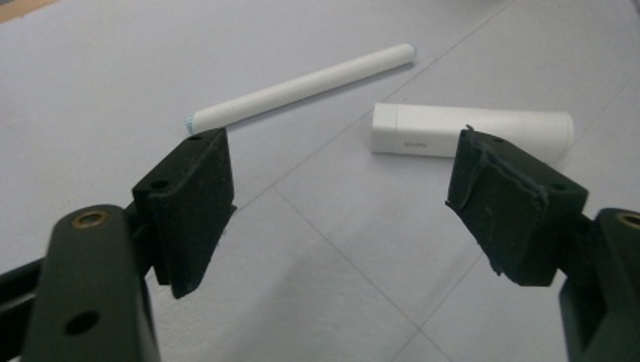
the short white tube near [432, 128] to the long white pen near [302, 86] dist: 8.1 centimetres.
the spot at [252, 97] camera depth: 19.0 centimetres.
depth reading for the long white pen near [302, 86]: 19.4 centimetres.
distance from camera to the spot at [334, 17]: 24.6 centimetres.
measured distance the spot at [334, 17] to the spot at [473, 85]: 11.6 centimetres.
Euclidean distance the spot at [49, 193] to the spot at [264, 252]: 12.6 centimetres.
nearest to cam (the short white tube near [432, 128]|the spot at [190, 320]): The spot at [190, 320].
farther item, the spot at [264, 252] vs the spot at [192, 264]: The spot at [264, 252].
